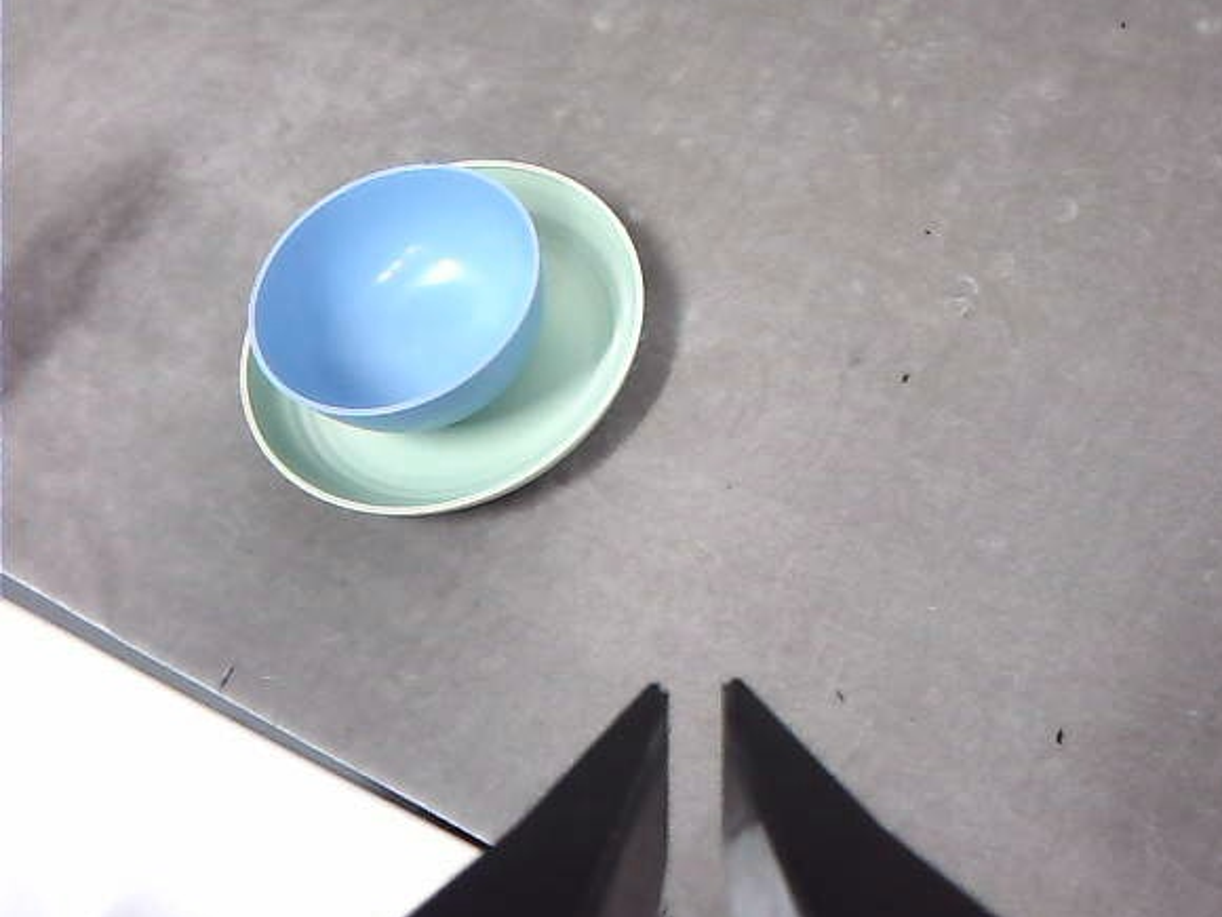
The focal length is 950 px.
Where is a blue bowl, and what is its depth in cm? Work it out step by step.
Position in the image: (395, 308)
Edge pixels: (251, 298), (540, 298)
Apparent size = 540 − 251 = 289 px
Real size ≈ 13.4 cm
Depth = focal length × real size / apparent size = 950 × 13.4 / 289 = 44.0 cm
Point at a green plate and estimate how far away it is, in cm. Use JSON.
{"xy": [460, 466], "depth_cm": 43.5}
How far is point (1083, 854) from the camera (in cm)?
34.0
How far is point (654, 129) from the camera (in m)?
0.518
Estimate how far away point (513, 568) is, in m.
0.420
